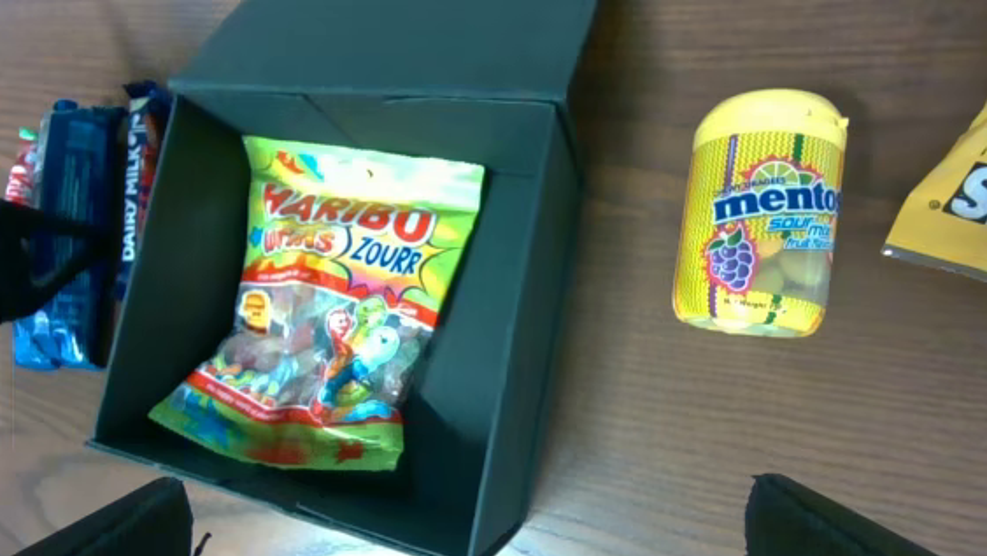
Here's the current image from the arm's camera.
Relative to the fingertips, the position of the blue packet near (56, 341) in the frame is higher.
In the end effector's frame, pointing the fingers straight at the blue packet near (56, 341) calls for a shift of 25.7cm left and 9.3cm down.
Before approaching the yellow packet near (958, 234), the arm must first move 19.7cm right and 0.7cm up.
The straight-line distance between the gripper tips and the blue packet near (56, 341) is 36.6cm.
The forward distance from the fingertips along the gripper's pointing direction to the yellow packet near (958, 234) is 14.6cm.
